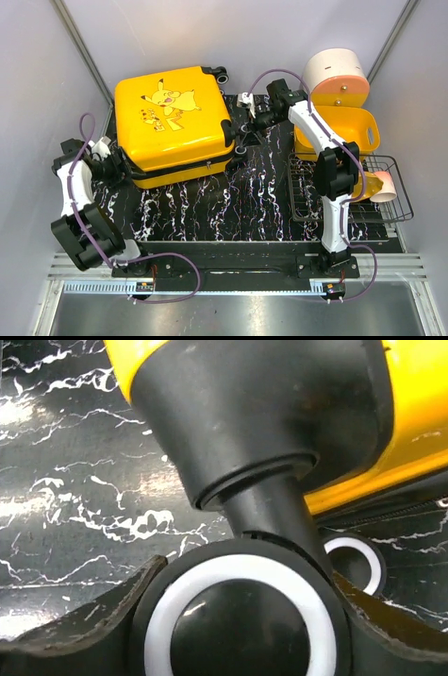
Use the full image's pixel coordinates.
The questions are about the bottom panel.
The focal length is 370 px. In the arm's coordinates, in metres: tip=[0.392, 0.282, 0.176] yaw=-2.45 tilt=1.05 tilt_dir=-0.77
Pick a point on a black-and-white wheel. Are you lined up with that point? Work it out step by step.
Black-and-white wheel: at (241, 654)
Going straight down, the gripper lands at: (241, 569)
Offset right in the picture: about 0.013 m
Offset up in the picture: about -0.022 m
Picture right, in the arm's axes = (cos(yaw), sin(yaw)) = (cos(-2.45), sin(-2.45)) = (-0.770, -0.638)
Picture up, in the arm's axes = (-sin(yaw), cos(yaw)) = (0.638, -0.770)
Move = offset right * picture right + offset up * picture up = 0.013 * (-0.770, -0.638) + (-0.022) * (0.638, -0.770) = (-0.024, 0.009) m
New position = tip + move = (0.392, 0.282) + (-0.024, 0.009) = (0.368, 0.291) m
Distance to move = sqrt((-0.024)^2 + 0.009^2) = 0.026 m
Lined up (within 0.02 m)? 0.026 >= 0.02, so no
